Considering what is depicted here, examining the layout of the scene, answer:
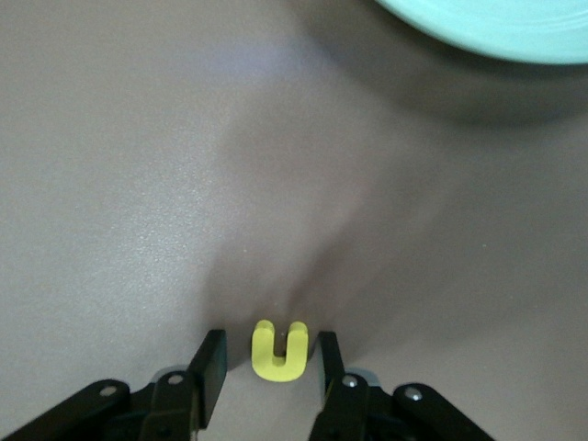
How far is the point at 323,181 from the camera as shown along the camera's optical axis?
0.146m

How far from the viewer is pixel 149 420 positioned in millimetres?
91

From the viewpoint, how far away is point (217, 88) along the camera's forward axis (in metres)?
0.141

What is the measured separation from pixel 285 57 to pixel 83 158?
9.2cm

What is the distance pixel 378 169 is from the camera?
145mm

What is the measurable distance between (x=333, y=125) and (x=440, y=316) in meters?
0.093

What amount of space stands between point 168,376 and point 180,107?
101mm

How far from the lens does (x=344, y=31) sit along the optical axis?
13.7 cm

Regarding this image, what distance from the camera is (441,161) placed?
0.471ft

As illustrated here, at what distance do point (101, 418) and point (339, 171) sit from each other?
11.5cm

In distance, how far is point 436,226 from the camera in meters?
0.148

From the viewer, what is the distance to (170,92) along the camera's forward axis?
0.142 metres

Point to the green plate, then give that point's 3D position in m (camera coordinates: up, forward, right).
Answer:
(486, 28), at (0.066, 0.120, 0.065)

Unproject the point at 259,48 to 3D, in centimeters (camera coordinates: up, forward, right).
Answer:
(6.8, 13.9, -1.4)

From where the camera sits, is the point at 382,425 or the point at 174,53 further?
the point at 174,53

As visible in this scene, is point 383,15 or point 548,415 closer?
point 383,15

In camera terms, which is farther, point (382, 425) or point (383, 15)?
point (383, 15)

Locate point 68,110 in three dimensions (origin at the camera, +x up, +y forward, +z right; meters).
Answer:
(0.045, 0.143, -0.093)
